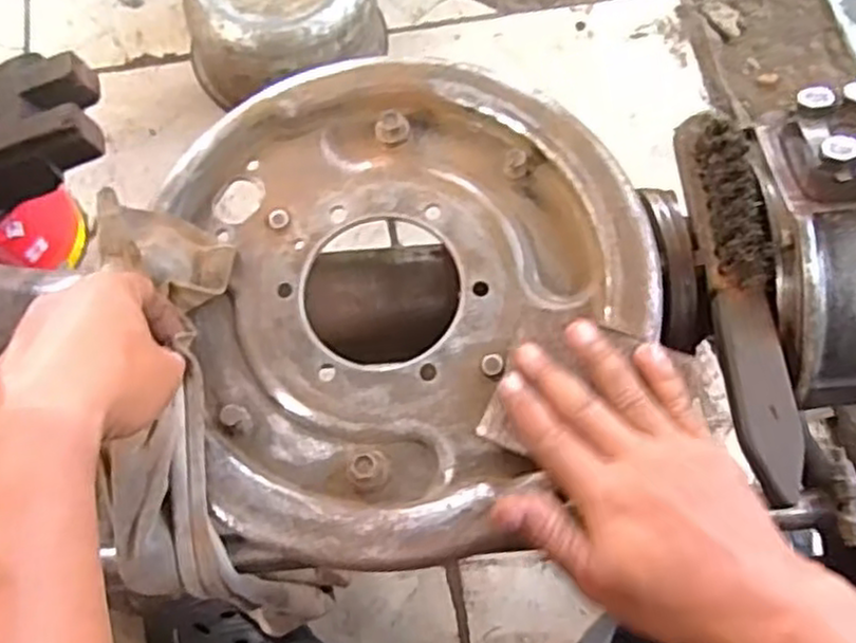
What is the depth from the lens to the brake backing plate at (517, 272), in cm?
43.9
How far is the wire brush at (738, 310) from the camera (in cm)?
43.4
